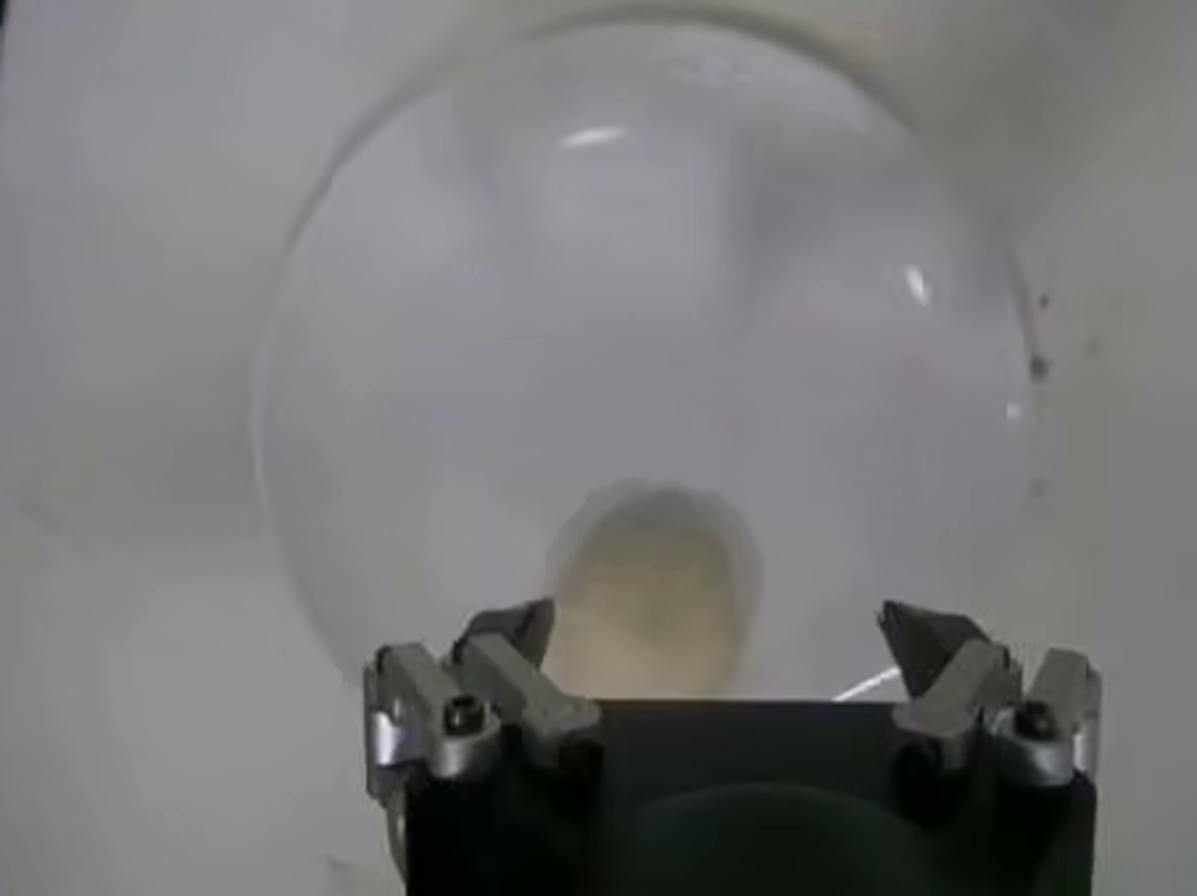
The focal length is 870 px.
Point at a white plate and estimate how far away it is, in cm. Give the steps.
Position in the image: (649, 270)
Opposite edges: (271, 333), (1026, 379)
Apparent span = sqrt((1026 - 271)^2 + (379 - 333)^2) = 756 px
True span ≈ 30.8 cm
Distance from the camera = focal length * true span / apparent span = 870 * 30.8 / 756 = 35.4 cm
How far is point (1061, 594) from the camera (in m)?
0.386
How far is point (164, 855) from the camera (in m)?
0.343
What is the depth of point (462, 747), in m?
0.140
